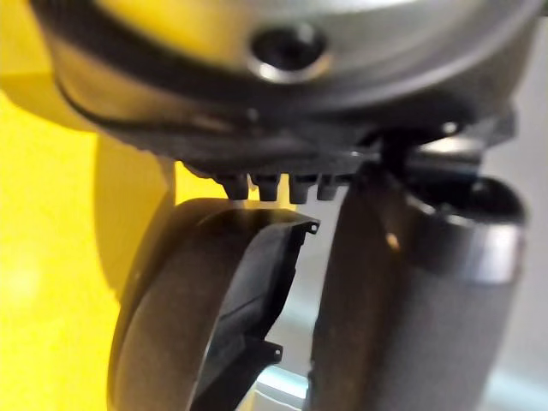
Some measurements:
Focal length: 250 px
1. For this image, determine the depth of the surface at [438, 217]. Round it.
0.05 meters
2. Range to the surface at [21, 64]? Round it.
0.07 meters
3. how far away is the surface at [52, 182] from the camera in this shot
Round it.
0.08 meters
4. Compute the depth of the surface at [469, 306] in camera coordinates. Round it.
0.05 meters
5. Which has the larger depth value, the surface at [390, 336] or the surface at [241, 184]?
the surface at [241, 184]
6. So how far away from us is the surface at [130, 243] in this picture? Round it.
0.12 meters
